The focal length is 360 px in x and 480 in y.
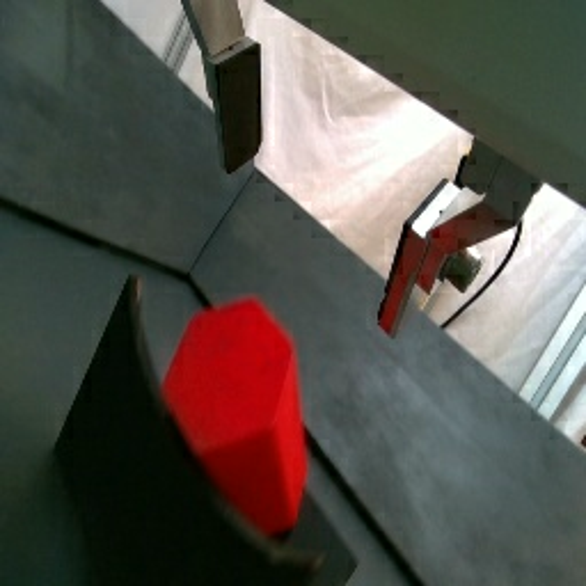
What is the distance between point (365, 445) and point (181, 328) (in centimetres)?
20.0

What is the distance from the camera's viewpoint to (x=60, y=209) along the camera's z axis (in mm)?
332

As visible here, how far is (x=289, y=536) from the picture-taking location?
0.644 ft

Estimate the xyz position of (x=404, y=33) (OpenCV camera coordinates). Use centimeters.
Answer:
(2.4, -4.0, 7.3)

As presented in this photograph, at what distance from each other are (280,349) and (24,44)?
1.141 ft

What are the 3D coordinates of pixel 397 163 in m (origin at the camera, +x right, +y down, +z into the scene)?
(0.182, -0.162, 0.585)

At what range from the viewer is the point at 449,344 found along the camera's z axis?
1.364 ft

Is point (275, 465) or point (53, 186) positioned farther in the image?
point (53, 186)

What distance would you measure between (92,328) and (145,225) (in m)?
0.17

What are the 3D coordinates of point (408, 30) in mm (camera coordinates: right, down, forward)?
(25, -40, 72)

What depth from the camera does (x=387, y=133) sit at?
61.7cm

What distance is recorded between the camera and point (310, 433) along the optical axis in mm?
348

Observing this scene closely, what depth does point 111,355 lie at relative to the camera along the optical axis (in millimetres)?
159

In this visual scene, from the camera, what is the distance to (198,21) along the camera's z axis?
0.12 meters

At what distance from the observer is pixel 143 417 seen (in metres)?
0.14

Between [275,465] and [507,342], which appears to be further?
[507,342]

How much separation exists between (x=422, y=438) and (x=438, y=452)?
17 millimetres

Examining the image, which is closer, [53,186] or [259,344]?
[259,344]

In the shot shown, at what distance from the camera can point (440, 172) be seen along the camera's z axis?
0.54 metres

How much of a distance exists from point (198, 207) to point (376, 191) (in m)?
0.29

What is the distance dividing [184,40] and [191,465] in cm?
92.7

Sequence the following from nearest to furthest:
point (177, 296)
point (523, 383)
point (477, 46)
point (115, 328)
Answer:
point (477, 46) → point (115, 328) → point (177, 296) → point (523, 383)

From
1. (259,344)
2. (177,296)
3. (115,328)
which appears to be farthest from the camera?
(177,296)
